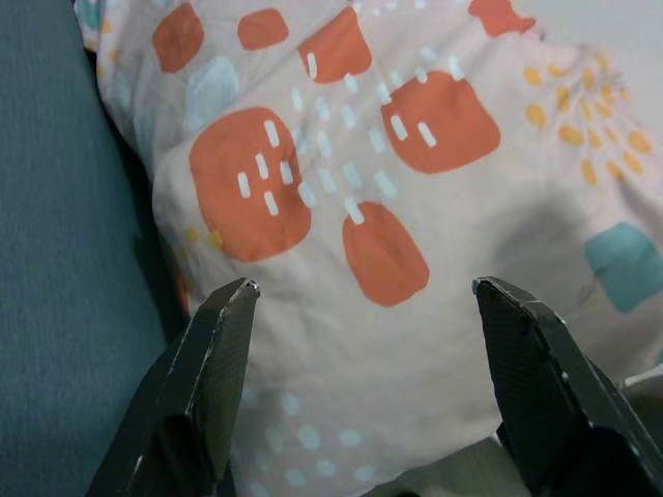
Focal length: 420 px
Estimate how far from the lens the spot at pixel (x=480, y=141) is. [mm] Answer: Roughly 251 mm from the viewpoint.
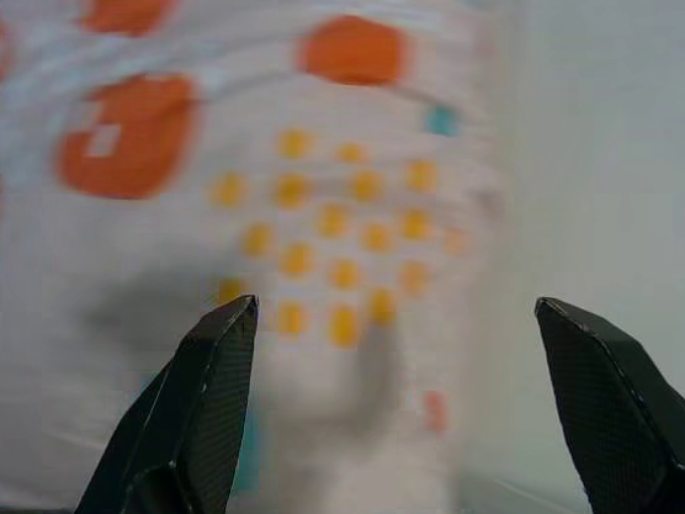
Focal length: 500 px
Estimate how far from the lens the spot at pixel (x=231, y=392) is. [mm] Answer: Roughly 92 mm from the viewpoint.
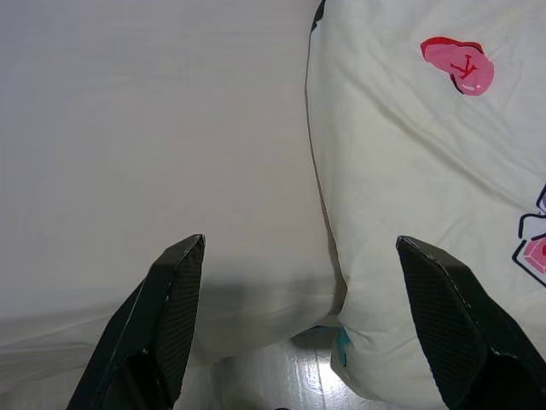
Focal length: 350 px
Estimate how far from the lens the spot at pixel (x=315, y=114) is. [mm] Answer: Roughly 327 mm from the viewpoint.
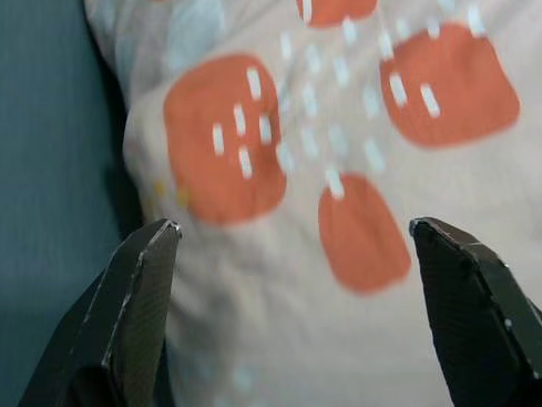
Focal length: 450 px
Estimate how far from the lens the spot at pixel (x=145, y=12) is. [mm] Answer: Roughly 314 mm from the viewpoint.
